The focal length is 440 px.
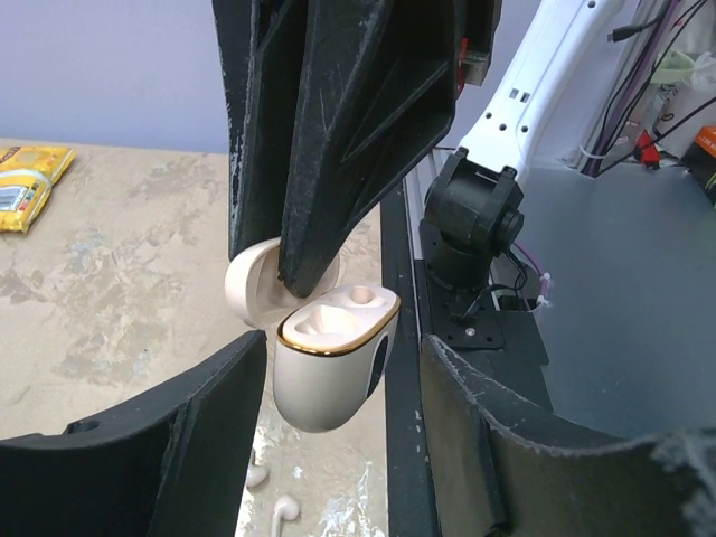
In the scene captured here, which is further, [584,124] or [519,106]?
[584,124]

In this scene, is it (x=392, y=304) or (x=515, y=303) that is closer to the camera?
(x=392, y=304)

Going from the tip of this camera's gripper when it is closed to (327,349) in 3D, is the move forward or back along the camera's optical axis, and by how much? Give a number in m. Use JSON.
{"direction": "back", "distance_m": 0.044}

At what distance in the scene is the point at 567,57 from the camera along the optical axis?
366mm

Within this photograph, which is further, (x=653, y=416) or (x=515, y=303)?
(x=515, y=303)

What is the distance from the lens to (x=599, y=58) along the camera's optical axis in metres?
0.596

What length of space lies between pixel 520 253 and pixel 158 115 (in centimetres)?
56.5

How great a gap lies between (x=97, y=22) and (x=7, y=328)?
419 mm

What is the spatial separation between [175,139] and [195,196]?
0.167 metres

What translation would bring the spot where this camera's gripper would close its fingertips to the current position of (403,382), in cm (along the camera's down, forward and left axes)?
(7.9, 26.3, -4.4)

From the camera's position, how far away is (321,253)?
127 millimetres

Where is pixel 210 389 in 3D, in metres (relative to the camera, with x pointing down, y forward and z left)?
(0.025, 0.093, 0.033)

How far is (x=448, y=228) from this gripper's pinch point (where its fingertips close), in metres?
0.283

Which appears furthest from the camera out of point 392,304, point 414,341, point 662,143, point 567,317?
point 662,143

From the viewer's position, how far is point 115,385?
382 millimetres

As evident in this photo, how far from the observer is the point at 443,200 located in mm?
398

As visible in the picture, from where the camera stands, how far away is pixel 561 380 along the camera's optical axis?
1.369 feet

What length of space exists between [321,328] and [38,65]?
738mm

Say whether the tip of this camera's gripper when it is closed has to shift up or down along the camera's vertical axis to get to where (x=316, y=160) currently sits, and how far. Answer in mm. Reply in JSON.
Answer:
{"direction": "up", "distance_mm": 52}

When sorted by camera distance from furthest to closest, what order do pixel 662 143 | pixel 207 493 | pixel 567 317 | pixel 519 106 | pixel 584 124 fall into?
pixel 662 143 > pixel 584 124 > pixel 567 317 > pixel 519 106 > pixel 207 493

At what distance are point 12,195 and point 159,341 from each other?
0.936 ft

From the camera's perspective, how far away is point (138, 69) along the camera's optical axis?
2.015ft

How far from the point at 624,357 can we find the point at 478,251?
194mm

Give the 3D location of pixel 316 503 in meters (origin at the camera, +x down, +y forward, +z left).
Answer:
(0.176, 0.328, 0.037)

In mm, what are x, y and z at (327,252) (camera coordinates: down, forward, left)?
(-6, 130, 11)

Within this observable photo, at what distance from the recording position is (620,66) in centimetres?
59.6

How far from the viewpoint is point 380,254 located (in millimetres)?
533
